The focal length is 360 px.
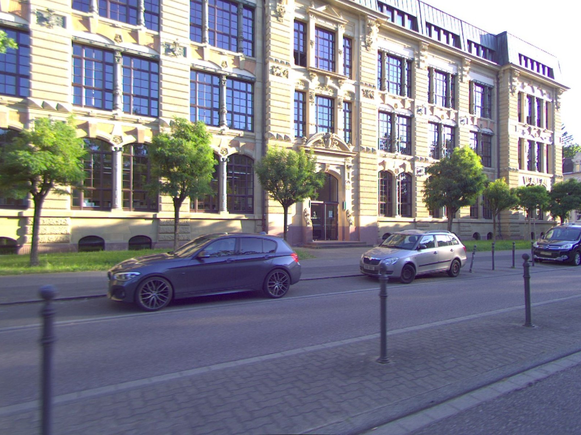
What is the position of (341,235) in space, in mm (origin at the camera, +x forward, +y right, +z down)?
(24984, 3590, 1231)

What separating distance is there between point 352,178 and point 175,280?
20.0m

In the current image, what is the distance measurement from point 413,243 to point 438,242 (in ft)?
4.14

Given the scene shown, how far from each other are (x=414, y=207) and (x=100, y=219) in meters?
22.6

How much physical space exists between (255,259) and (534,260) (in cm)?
1426

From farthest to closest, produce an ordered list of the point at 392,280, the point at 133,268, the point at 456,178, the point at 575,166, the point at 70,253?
1. the point at 575,166
2. the point at 456,178
3. the point at 70,253
4. the point at 392,280
5. the point at 133,268

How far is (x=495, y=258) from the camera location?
16.1 metres

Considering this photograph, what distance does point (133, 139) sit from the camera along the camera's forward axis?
19.3 metres

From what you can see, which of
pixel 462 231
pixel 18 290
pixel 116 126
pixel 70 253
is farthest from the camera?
pixel 462 231

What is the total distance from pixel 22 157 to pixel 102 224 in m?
7.44

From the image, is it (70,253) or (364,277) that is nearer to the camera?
(364,277)

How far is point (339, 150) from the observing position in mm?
24629

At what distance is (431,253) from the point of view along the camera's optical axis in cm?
1125

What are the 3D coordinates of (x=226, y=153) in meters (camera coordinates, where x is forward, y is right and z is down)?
(21.70, -3.86, -3.74)

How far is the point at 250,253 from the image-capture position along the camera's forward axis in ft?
26.4

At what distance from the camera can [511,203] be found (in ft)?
92.6

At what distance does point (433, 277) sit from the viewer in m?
11.0

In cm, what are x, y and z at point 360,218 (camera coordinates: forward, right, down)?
(2568, 504, 3)

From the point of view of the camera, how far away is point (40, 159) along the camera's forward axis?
11.8 metres

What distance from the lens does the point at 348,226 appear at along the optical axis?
24632mm

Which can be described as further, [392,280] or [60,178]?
[60,178]

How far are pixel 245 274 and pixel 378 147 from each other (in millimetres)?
22547

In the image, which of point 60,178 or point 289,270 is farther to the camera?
point 60,178
